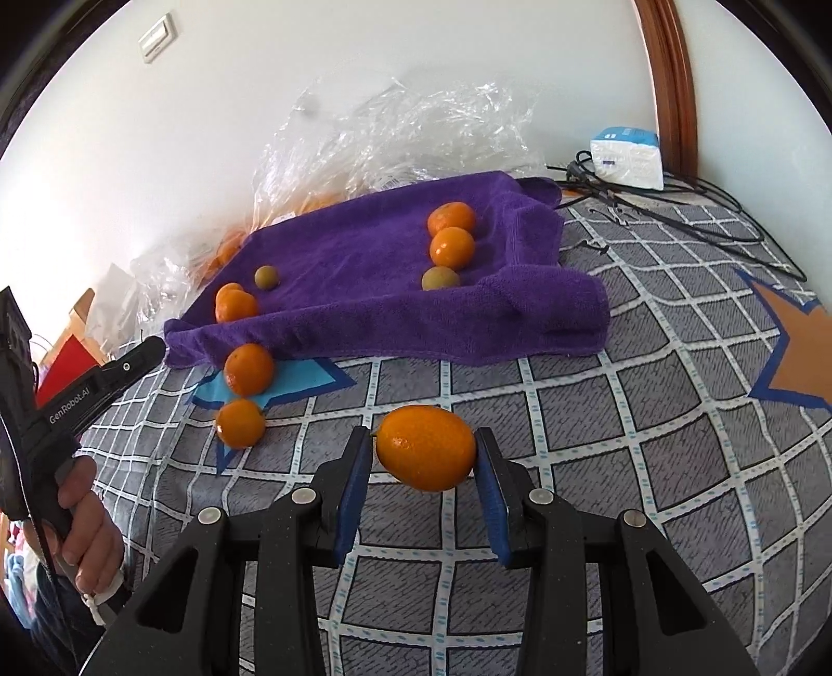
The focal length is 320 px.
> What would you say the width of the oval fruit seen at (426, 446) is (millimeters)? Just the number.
34
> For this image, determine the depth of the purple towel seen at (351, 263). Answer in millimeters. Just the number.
288
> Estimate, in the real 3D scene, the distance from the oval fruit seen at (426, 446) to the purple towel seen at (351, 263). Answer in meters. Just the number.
0.232
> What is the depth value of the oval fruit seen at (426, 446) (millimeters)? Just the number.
98
